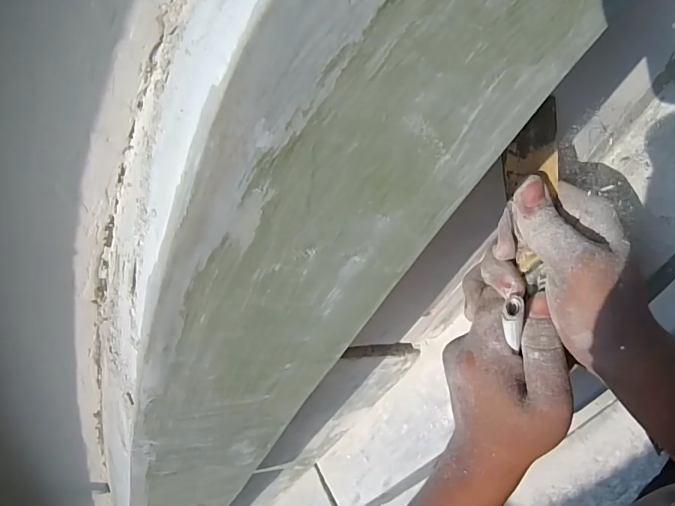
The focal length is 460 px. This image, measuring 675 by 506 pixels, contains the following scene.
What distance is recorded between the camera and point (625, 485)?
108.4 centimetres

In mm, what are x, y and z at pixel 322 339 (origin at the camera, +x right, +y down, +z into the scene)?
(-6, 29, 157)

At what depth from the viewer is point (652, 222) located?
246mm

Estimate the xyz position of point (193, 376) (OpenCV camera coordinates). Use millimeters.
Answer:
(-49, 40, 145)

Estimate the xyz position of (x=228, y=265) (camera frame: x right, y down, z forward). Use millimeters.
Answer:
(-27, 3, 112)

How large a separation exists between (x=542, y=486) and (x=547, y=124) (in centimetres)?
151.5

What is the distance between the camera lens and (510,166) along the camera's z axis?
219mm

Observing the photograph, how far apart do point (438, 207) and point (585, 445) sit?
4.719 ft

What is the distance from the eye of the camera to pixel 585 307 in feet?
0.629

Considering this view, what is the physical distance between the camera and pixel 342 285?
0.137m

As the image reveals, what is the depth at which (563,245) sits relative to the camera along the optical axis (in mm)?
199

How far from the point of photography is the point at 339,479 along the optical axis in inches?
20.53

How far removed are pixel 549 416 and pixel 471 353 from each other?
5.4 cm

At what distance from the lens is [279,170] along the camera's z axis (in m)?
0.096

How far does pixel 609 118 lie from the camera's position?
243 millimetres
